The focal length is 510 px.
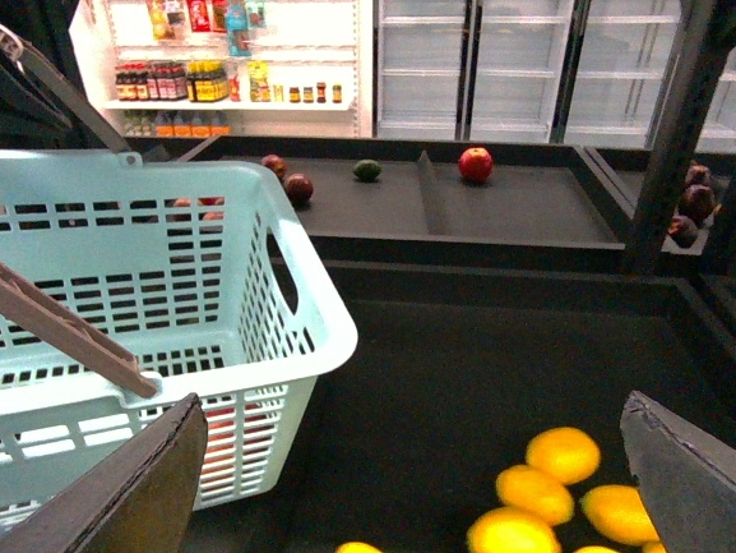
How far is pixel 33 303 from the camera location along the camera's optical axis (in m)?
0.214

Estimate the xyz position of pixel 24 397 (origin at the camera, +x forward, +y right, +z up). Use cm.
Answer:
(23.5, -16.3, -5.8)

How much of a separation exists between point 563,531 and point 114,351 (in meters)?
0.478

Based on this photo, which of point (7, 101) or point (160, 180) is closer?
point (7, 101)

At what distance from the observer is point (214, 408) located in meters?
0.300

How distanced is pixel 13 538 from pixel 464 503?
0.560 meters

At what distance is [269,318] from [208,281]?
0.131 metres

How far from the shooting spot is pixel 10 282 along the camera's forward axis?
8.34 inches

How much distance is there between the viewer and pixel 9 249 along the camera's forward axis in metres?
0.445

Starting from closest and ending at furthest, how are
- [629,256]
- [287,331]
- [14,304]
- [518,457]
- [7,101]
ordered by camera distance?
[14,304]
[7,101]
[287,331]
[518,457]
[629,256]

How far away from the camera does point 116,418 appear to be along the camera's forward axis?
1.009 ft

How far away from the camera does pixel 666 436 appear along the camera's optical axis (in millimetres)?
86

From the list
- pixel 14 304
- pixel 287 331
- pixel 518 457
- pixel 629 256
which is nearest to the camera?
pixel 14 304

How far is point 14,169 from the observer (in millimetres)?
424

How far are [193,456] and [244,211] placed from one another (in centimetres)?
43.0

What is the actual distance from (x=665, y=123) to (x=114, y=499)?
905 mm

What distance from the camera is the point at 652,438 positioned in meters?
0.089

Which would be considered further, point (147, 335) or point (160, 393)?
point (147, 335)

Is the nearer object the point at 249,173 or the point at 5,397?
the point at 5,397

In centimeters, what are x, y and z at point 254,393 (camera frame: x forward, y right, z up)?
(43.1, -9.7, -10.1)

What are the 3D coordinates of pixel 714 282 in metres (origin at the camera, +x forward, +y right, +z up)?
(0.853, 0.582, -0.011)

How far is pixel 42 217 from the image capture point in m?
0.444
